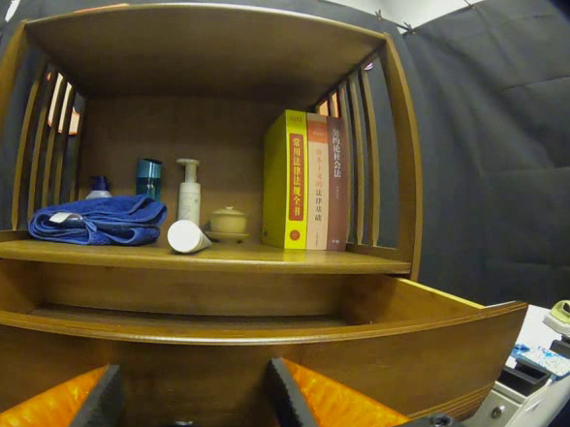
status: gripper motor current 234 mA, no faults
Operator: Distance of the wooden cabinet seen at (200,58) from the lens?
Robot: 527 mm
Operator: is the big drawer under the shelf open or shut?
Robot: open
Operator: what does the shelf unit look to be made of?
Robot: brown varnished wood
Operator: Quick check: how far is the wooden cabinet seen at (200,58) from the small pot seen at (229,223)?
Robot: 373 mm
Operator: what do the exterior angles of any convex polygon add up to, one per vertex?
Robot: They always add up to 360 degrees.
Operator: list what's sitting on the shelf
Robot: blue towel, bottles, white tube, small lidded pot, books
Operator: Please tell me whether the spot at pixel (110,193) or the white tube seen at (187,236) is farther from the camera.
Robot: The spot at pixel (110,193)
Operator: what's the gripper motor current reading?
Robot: 234 mA
